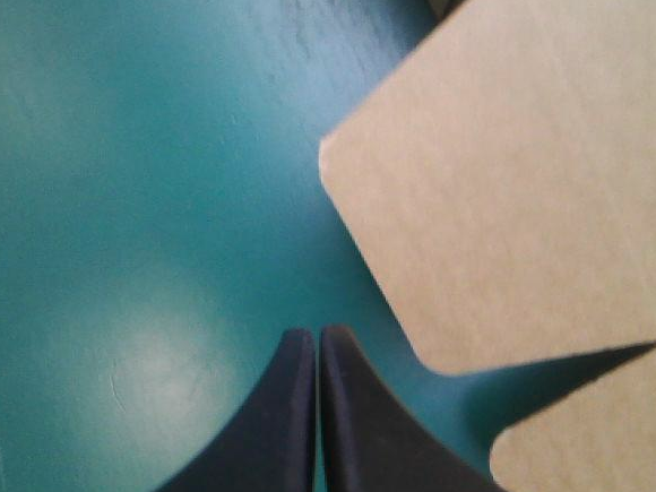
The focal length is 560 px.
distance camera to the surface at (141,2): 29.8 cm
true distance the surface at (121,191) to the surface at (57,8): 10.7 cm
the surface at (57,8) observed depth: 30.0 cm
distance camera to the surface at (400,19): 29.1 cm
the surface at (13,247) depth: 30.6 cm
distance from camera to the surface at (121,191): 30.3 cm
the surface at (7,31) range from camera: 30.2 cm
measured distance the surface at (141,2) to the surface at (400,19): 14.0 cm
